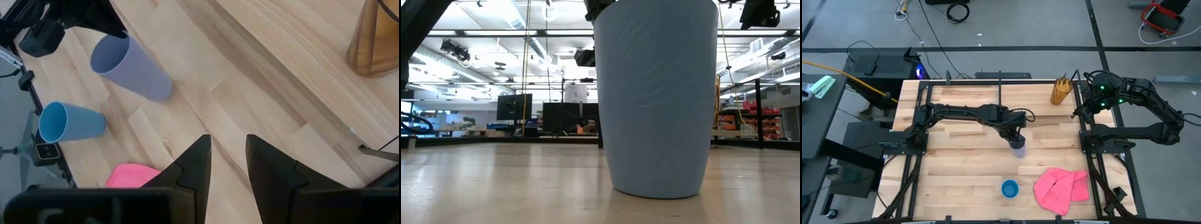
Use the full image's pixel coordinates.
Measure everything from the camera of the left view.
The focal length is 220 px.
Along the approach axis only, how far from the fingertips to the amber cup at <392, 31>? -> 7.3 cm along the approach axis.
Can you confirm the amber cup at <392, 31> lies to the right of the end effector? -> Yes
